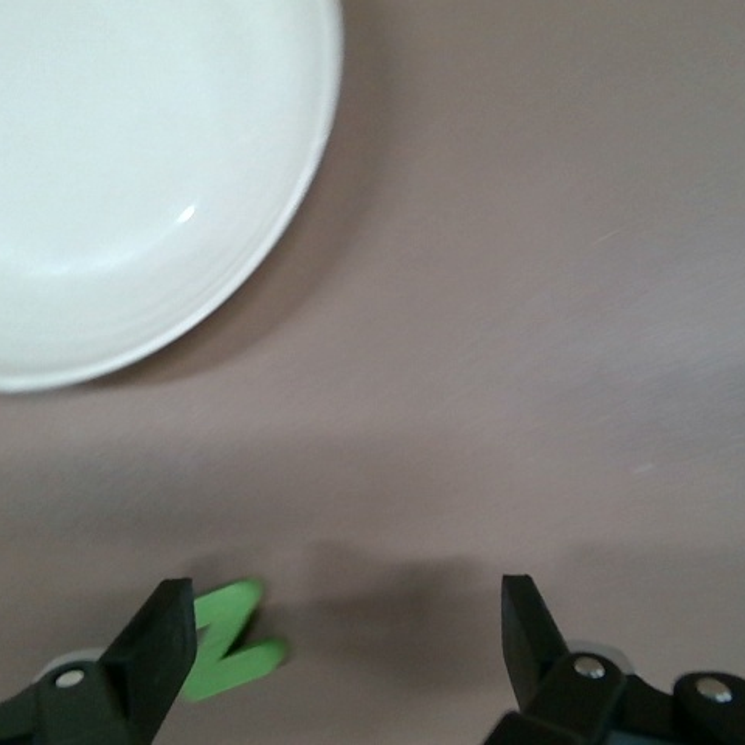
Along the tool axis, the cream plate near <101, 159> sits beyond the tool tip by 0.064m.
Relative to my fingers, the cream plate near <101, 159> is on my left.
